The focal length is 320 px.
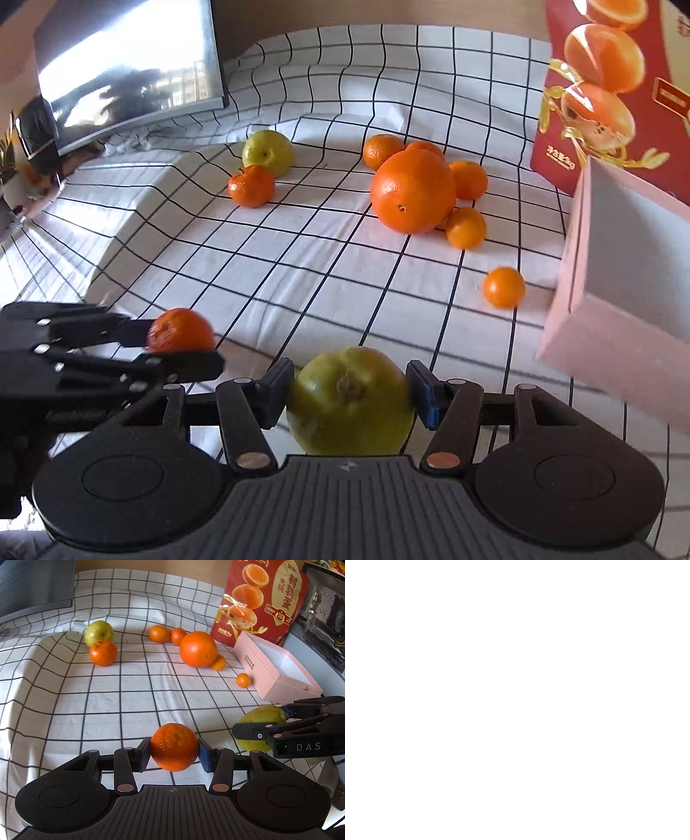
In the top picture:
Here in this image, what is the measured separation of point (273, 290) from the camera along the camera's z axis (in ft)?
0.794

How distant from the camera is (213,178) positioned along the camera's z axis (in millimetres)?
359

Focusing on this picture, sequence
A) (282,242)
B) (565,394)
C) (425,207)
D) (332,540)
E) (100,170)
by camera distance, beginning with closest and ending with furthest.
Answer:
(332,540), (565,394), (425,207), (282,242), (100,170)

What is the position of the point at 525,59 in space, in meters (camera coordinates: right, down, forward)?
(0.209, -0.272, 0.261)

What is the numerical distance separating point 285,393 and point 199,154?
36.5cm

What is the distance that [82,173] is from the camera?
1.472ft

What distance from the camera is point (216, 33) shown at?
265 mm

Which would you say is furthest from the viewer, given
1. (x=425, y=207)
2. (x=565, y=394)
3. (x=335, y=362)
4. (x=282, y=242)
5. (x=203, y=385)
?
(x=282, y=242)

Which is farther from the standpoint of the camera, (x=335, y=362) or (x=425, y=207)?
(x=425, y=207)

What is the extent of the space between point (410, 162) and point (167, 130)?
1.692ft

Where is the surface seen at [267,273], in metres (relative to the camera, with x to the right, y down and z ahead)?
(-0.065, -0.013, 0.255)

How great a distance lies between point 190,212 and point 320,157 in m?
0.170

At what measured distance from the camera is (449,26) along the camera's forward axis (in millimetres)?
276

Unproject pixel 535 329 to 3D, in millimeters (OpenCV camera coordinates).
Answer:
(127, 27, 190)

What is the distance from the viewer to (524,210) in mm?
273

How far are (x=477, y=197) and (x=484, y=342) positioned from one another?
15.4cm

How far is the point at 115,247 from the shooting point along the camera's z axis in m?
0.281

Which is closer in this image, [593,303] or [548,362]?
[593,303]

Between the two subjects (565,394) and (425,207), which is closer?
(565,394)

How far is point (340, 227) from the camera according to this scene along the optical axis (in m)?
0.281

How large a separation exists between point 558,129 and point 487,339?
25.3cm

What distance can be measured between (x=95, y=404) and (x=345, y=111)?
1.280 feet

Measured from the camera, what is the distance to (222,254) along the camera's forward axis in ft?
0.918
